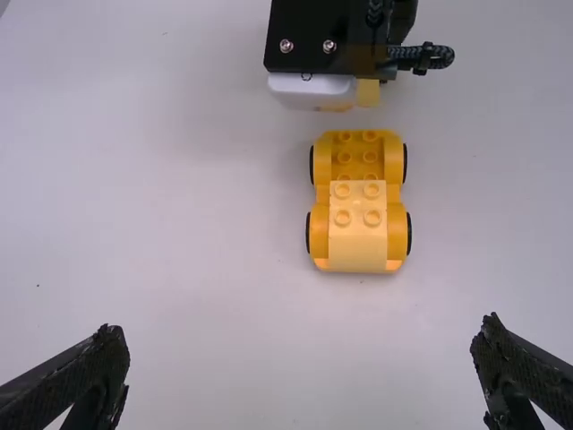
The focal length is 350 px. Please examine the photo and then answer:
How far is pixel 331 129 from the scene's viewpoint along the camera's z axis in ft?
0.855

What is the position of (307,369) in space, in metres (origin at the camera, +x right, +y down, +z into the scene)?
(0.008, 0.089, 0.204)

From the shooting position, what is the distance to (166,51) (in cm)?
31.7

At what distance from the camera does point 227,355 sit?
8.41 inches

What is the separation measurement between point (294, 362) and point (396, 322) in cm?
6.5

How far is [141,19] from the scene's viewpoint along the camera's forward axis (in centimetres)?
33.9

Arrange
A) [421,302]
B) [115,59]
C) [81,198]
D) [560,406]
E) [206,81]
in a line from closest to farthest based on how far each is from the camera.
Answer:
1. [560,406]
2. [421,302]
3. [81,198]
4. [206,81]
5. [115,59]

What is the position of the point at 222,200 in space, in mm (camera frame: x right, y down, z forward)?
(-52, -13, 253)

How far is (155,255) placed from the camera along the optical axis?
24.5 centimetres

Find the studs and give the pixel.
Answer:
(369, 159)

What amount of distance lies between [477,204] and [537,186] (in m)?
0.040

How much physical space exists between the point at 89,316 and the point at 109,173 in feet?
0.363

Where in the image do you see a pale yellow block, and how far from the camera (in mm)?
(358, 243), 192 mm

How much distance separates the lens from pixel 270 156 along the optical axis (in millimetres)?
260

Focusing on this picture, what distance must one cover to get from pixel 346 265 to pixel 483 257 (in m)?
0.086

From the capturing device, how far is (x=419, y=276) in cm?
21.4

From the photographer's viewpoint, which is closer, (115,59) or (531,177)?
(531,177)

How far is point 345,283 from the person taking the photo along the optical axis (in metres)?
0.219

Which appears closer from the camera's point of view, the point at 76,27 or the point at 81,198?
the point at 81,198
